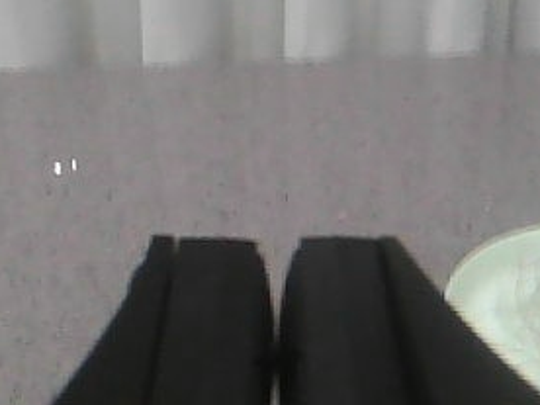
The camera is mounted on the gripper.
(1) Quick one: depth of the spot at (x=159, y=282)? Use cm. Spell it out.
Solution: ten centimetres
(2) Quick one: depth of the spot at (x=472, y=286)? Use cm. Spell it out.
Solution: fifty-three centimetres
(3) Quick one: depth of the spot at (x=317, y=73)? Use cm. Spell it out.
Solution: eighty-two centimetres
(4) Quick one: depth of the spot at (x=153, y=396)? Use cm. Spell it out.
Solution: nine centimetres
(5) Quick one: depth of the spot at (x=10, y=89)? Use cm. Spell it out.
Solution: eighty-one centimetres
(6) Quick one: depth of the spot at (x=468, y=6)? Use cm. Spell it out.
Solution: eighty-three centimetres
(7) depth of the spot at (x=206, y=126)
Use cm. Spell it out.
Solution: seventy-four centimetres
